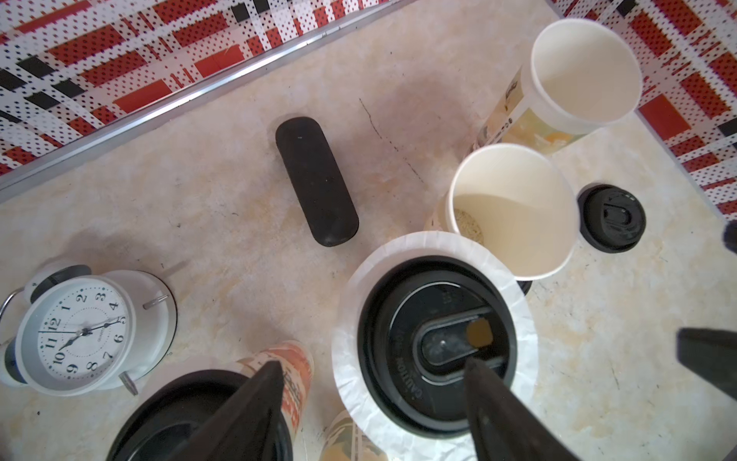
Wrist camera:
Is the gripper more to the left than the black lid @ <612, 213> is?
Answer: Yes.
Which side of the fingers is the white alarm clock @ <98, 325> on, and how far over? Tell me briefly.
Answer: Just about 27.2 cm left.
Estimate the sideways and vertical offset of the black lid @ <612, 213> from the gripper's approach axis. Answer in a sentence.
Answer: Move 32.0 cm right and 5.2 cm down.
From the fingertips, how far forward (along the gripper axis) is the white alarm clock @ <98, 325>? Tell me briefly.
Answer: Roughly 12.6 cm.
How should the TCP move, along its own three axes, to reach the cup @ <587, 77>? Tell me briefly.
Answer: 18.7 cm right, 9.5 cm up and 19.3 cm forward.
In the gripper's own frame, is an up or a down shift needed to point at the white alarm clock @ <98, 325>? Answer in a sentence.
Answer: The gripper should go down.
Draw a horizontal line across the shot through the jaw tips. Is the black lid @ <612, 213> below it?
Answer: No.
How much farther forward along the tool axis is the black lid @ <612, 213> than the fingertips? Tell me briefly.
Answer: 25.2 cm ahead.
